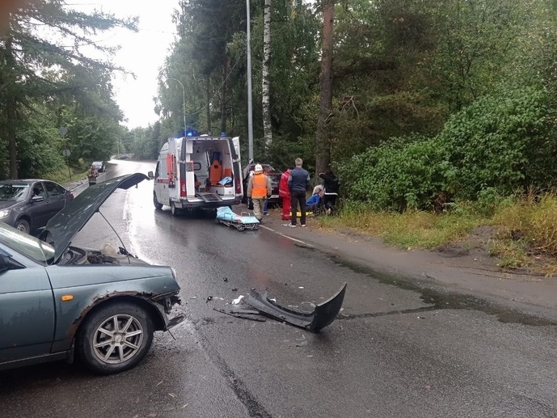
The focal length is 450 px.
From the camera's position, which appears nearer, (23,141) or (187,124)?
(23,141)

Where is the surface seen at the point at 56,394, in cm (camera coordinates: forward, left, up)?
(352, 176, -148)

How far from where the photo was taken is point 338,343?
458 cm

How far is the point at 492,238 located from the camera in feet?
27.7

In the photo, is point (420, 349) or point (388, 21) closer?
point (420, 349)

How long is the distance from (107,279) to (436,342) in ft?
10.9

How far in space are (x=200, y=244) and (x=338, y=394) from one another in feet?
23.1

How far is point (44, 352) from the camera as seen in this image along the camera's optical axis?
11.7ft

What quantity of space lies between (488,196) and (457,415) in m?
7.56

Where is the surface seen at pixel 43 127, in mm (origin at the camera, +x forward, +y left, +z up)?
(31085, 16452, 5709)

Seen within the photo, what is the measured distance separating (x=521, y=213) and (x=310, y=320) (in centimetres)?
552

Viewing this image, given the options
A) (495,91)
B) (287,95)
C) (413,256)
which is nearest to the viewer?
(413,256)

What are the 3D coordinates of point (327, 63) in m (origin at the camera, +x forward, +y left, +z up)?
(15.08, -1.65, 4.88)

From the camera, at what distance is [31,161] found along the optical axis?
2880 centimetres

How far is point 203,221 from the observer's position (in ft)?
46.5

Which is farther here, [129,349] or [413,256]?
[413,256]

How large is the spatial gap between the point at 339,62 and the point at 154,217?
8051 millimetres

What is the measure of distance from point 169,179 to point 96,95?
26.7 ft

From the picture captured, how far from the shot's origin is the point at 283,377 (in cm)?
382

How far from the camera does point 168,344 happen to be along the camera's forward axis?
14.8 feet

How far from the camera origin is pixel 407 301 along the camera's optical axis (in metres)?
6.17

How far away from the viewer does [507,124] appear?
386 inches

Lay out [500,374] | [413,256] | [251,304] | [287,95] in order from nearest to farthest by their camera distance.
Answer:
[500,374], [251,304], [413,256], [287,95]
